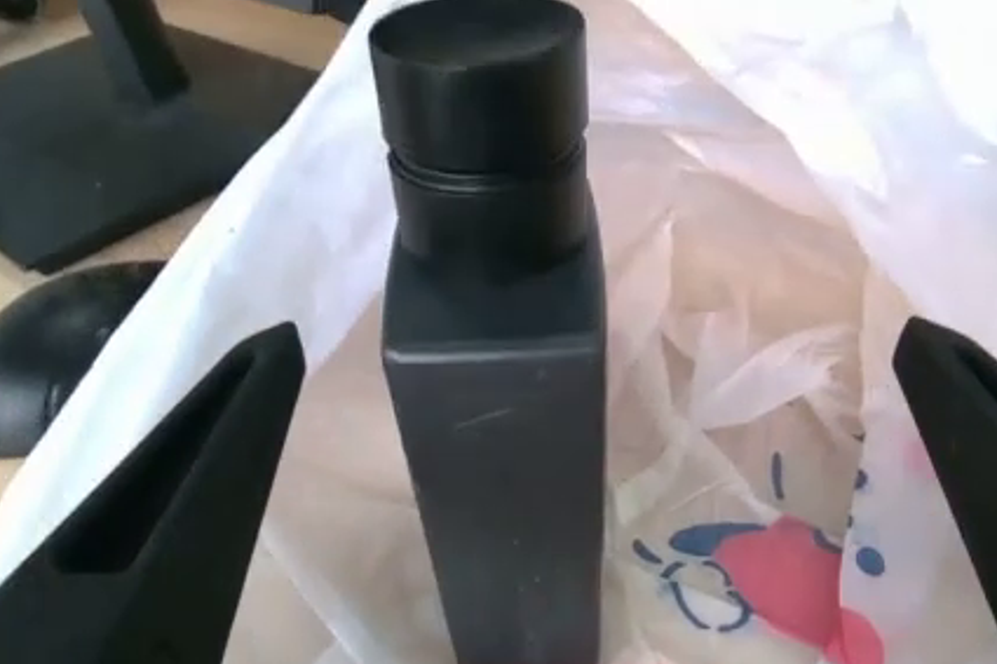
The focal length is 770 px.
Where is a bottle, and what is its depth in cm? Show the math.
Position in the image: (493, 400)
Endpoints: (384, 326), (604, 316)
Span in pixels = √((604 − 384)² + (326 − 316)²) = 220 px
Physical span ≈ 3.2 cm
Depth = focal length × physical span ÷ span in pixels = 770 × 3.2 ÷ 220 = 11.2 cm
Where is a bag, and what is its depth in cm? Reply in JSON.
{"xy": [927, 188], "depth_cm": 17.4}
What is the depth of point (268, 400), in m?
0.106
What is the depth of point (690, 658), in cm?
17.3
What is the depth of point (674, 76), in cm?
19.8
